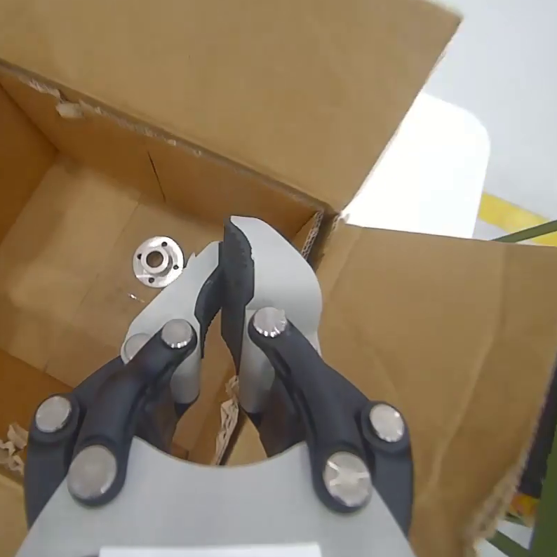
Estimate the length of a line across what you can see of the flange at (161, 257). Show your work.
Real size ~ 5.7 cm
Edge pixels: (136, 278), (177, 245)
Size in the image = sqrt((177 - 136)**2 + (278 - 245)**2) = 53 px
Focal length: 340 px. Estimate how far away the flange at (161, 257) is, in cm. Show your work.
Depth = focal length * real size / size in the image = 340 * 5.7 / 53 = 36.6 cm
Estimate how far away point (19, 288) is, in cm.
36.4
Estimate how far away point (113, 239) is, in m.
0.38
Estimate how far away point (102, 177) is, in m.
0.40
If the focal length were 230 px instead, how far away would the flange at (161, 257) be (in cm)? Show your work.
Depth = focal length * real size / size in the image = 230 * 5.7 / 53 = 24.7 cm
